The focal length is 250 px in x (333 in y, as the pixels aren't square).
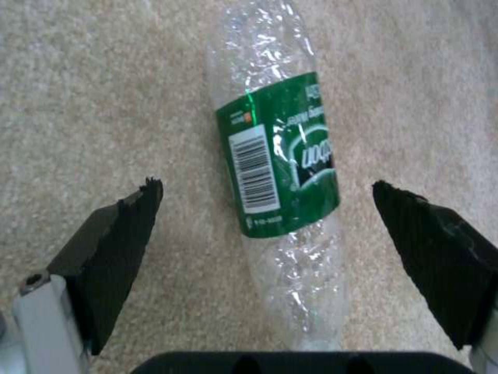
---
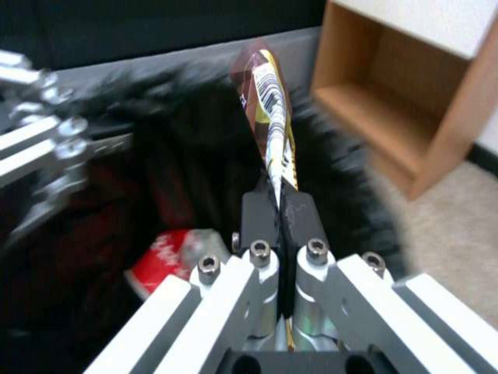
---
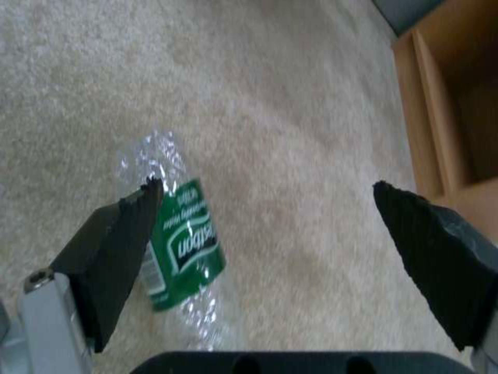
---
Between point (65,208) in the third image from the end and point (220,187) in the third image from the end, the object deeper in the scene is point (220,187) in the third image from the end.
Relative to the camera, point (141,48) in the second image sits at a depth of 58.4 centimeters.
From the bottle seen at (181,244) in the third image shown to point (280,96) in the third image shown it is 25.2 centimeters.
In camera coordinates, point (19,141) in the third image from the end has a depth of 11.3 centimeters.
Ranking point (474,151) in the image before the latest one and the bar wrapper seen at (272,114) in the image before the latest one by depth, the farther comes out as point (474,151) in the image before the latest one.
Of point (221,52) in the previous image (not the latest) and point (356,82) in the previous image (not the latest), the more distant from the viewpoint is point (356,82) in the previous image (not the latest).
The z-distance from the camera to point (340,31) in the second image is 76.9 centimeters.
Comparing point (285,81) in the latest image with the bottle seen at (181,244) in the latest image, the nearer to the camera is the bottle seen at (181,244) in the latest image.
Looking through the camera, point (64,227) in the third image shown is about 17.6 centimeters away.
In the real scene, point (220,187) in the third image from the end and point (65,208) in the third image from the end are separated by 8.3 centimeters, point to point.
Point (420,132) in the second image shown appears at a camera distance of 73.5 centimeters.
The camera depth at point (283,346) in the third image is 26.9 centimeters.
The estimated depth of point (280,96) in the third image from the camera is 36.5 centimeters.
